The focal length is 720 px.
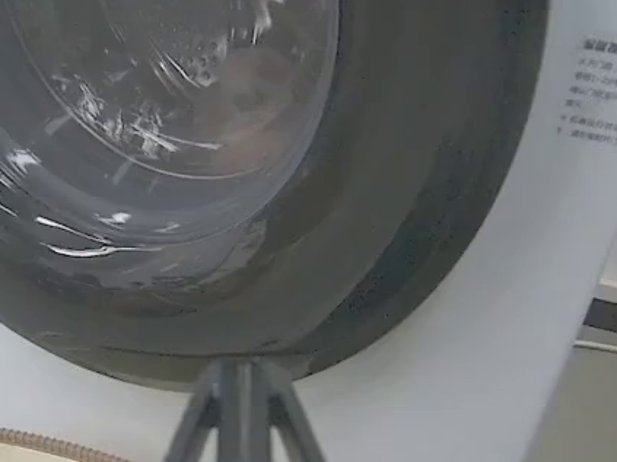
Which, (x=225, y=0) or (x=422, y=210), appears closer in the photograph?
(x=422, y=210)

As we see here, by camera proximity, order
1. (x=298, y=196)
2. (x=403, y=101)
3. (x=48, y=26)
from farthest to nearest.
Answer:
(x=48, y=26) → (x=298, y=196) → (x=403, y=101)

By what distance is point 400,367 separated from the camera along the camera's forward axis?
46.5 centimetres

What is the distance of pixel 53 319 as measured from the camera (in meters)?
0.492

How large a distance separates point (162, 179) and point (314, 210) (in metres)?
0.148

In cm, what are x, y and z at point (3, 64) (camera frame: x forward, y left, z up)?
(50.3, 21.5, 11.7)

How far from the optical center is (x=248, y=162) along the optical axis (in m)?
0.460

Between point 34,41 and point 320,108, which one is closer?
point 320,108

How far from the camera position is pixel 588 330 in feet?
3.295

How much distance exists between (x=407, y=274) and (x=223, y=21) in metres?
0.183

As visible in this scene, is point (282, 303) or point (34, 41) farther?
point (34, 41)

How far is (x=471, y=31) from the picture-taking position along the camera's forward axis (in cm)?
32.2

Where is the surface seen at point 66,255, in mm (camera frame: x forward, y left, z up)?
(482, 167, -16)

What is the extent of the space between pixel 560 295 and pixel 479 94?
0.139 meters

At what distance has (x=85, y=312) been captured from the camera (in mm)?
478

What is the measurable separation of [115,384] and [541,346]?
33.0 centimetres

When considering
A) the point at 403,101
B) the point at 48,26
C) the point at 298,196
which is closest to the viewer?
the point at 403,101

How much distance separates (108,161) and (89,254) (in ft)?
0.235

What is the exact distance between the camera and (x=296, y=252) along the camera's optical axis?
404 mm

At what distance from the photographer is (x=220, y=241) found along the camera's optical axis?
0.440m

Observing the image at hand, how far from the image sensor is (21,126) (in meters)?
0.518

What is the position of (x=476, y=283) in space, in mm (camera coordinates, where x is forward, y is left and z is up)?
(421, -95, -31)

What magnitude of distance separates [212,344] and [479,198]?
0.634ft
